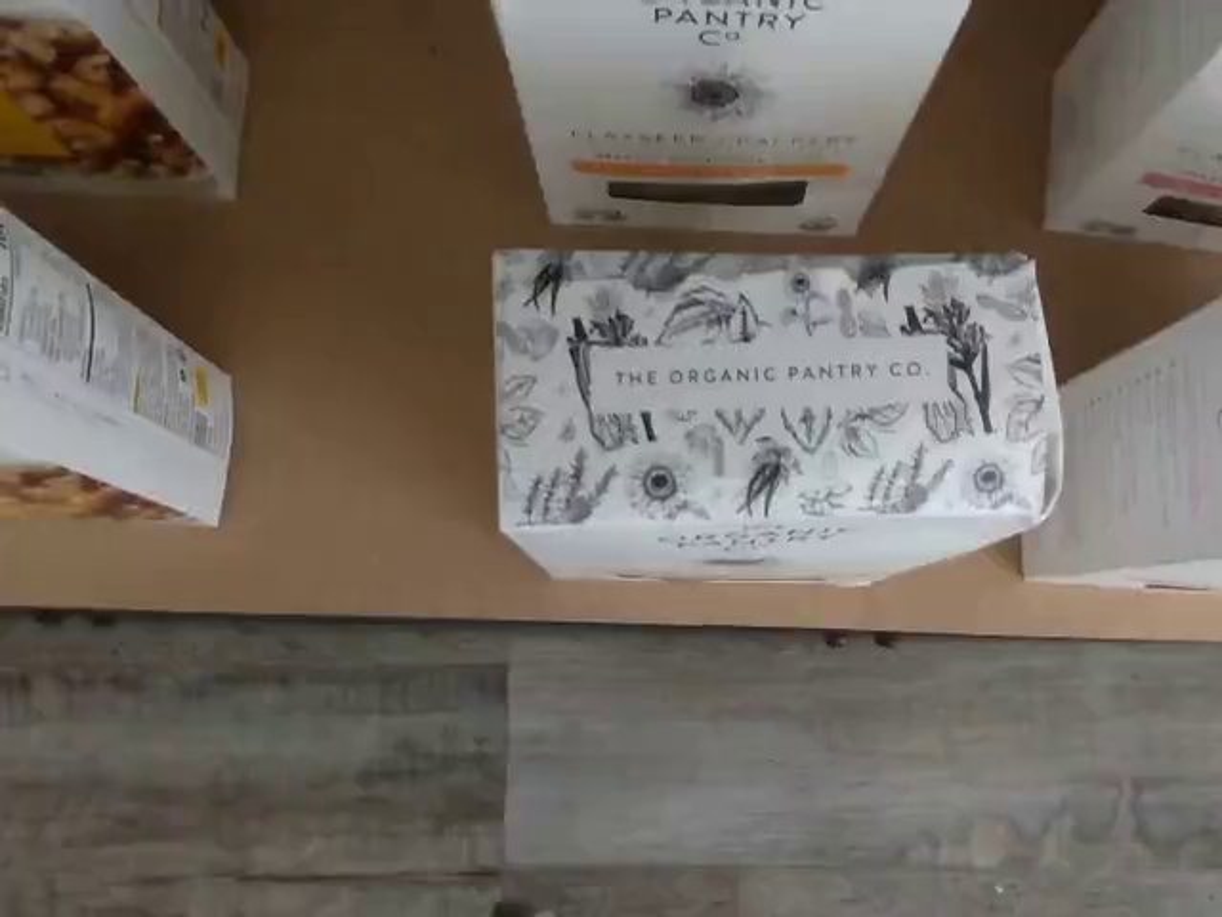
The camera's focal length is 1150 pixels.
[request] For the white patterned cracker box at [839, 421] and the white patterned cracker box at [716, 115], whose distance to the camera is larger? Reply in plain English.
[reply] Of the two, the white patterned cracker box at [839, 421] and the white patterned cracker box at [716, 115], the farther is the white patterned cracker box at [716, 115].
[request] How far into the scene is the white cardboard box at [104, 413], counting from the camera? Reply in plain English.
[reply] The distance from the camera to the white cardboard box at [104, 413] is 33.0 centimeters.
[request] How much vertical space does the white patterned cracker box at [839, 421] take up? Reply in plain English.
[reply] The white patterned cracker box at [839, 421] rises 19.1 centimeters from the shelf.
